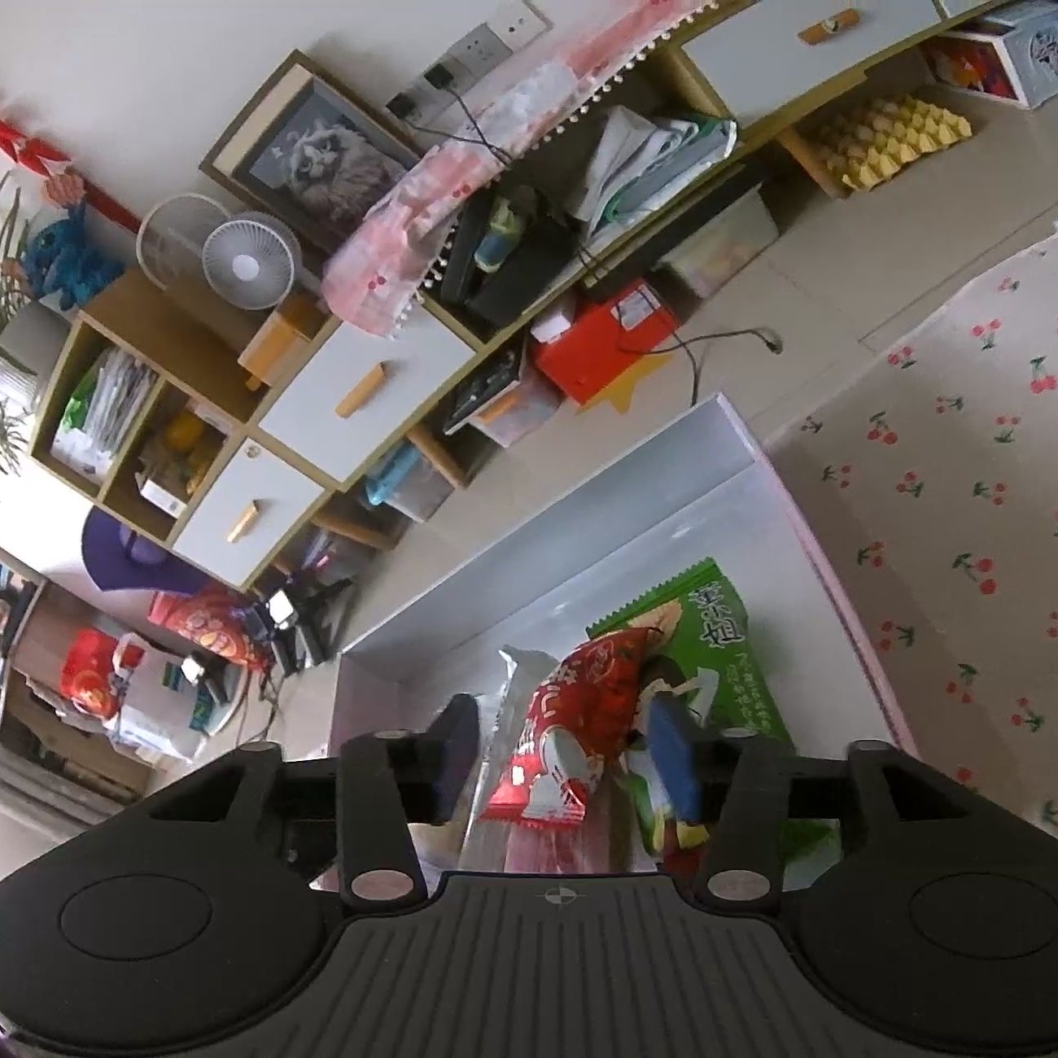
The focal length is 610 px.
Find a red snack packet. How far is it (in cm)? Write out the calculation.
Pixel: (581, 710)
Edges: (529, 706), (624, 747)
Apparent size = √((624 - 529)² + (747 - 706)²) = 103 px
Actual size ≈ 3.2 cm
Distance from the camera = focal length × actual size / apparent size = 610 × 3.2 / 103 = 19.0 cm
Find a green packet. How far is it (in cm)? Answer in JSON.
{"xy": [698, 611], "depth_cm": 19.9}
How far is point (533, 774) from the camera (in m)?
0.176
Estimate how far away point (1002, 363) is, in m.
0.193
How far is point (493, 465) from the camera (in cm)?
112.2
